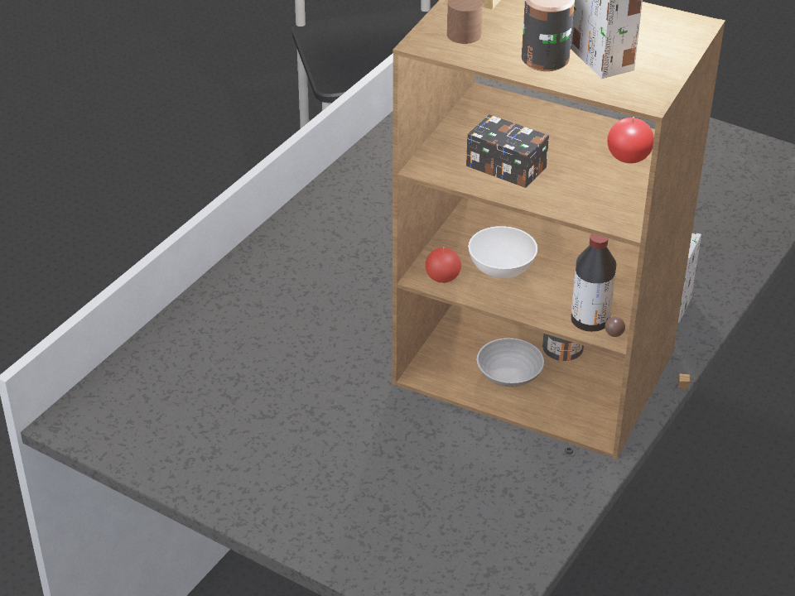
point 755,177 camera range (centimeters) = 341
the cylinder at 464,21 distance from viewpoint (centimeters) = 243
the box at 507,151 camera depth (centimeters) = 254
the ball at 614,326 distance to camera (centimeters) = 261
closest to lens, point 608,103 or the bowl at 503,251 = point 608,103
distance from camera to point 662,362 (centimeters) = 289
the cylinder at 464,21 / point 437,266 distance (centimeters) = 47
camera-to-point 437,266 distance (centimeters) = 271
